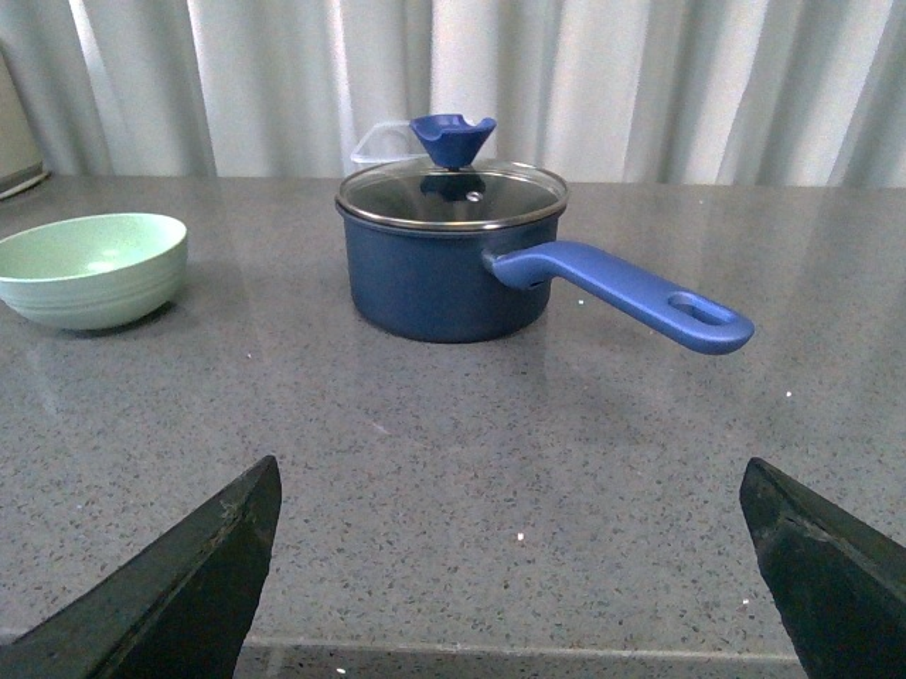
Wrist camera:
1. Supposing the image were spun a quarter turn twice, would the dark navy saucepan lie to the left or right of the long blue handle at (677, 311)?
right
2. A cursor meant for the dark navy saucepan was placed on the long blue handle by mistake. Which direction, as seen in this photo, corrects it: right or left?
left
